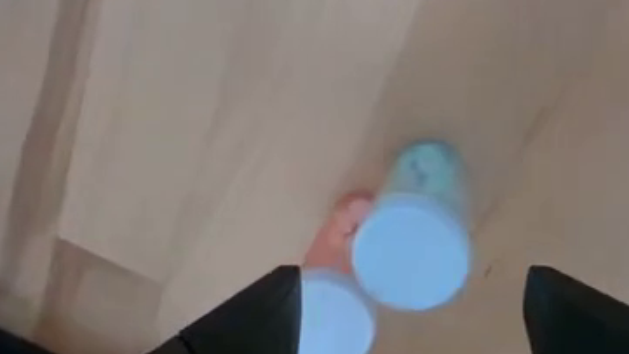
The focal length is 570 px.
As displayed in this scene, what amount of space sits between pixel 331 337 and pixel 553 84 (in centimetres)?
9.8

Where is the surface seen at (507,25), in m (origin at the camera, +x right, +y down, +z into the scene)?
(0.056, -0.044, 0.161)

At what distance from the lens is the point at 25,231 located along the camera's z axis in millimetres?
232

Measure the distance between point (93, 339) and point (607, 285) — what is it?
8.04 inches

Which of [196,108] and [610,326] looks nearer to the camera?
[610,326]

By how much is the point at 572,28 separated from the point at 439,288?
0.287 ft

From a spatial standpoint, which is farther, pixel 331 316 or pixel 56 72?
pixel 56 72

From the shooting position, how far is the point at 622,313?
0.270ft

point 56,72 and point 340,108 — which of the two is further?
point 56,72

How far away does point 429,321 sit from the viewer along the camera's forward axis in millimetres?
200

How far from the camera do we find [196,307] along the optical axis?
0.735 ft

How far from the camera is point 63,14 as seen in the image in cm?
19.6

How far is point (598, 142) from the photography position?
0.165m

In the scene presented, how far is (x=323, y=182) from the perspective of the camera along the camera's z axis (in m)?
0.192

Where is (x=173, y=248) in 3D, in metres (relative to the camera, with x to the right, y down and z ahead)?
(-0.053, 0.027, 0.217)

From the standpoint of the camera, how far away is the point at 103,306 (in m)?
0.236

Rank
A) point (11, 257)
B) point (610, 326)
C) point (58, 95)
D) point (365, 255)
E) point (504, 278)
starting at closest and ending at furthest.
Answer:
point (610, 326)
point (365, 255)
point (504, 278)
point (58, 95)
point (11, 257)

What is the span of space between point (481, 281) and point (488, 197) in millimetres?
31

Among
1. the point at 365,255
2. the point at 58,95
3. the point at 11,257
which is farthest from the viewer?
the point at 11,257

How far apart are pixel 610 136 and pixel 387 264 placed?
8.8 cm

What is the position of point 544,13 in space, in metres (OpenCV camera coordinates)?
(0.066, -0.047, 0.157)

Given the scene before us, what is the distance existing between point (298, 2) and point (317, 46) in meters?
0.014

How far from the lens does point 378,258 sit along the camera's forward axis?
0.126m
